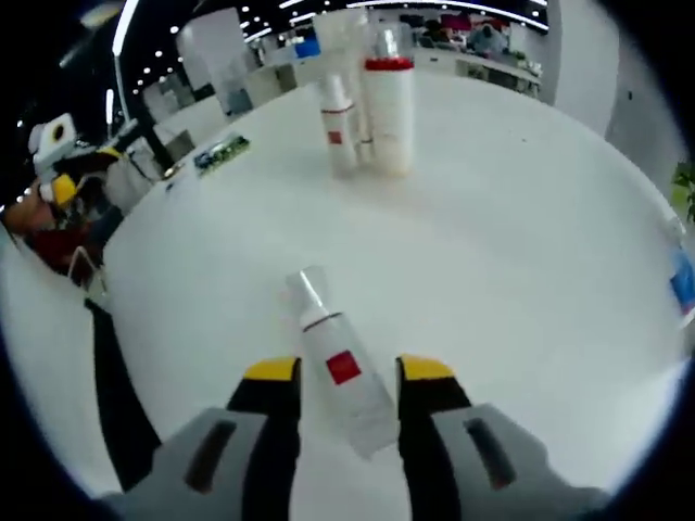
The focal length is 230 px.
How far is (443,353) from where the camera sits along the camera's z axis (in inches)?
5.09

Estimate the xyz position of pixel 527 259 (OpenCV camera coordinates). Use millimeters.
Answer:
(155, 1, 154)

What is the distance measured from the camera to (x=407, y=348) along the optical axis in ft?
0.444

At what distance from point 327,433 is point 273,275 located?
13.0 centimetres

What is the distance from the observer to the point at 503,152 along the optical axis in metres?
0.246

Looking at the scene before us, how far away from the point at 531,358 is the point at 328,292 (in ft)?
0.531

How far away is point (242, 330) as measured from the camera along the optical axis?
0.158 metres

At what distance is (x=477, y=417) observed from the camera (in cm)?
5.4

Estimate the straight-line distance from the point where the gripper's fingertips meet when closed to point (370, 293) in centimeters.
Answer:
4.6

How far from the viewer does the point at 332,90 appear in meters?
0.165

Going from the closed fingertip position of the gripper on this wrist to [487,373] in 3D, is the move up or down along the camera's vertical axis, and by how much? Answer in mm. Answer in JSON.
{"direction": "down", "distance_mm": 20}

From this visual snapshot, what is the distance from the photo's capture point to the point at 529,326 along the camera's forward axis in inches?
4.88

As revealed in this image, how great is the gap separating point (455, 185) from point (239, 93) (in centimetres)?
439.3

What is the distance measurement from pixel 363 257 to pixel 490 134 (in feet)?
1.040

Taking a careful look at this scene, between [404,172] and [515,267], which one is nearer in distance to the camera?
[515,267]

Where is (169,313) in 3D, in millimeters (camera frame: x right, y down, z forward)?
(-185, 56, 177)

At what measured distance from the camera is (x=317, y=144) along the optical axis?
1.001 ft

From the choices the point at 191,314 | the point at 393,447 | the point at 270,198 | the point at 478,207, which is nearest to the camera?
the point at 393,447

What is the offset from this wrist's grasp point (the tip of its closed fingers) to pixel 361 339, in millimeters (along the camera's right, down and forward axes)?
(-3, -2, 16)

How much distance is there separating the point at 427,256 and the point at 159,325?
271mm

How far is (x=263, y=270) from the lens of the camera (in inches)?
7.40

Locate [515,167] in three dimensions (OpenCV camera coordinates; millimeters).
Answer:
(220, -121, 225)

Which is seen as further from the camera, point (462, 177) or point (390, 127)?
point (462, 177)

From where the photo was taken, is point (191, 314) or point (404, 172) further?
point (404, 172)

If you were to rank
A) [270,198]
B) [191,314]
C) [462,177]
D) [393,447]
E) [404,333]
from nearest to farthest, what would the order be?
[393,447], [404,333], [191,314], [462,177], [270,198]

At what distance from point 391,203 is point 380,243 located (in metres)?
0.049

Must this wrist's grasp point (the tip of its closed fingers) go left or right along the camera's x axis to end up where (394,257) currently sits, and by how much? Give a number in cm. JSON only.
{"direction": "right", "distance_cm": 2.4}
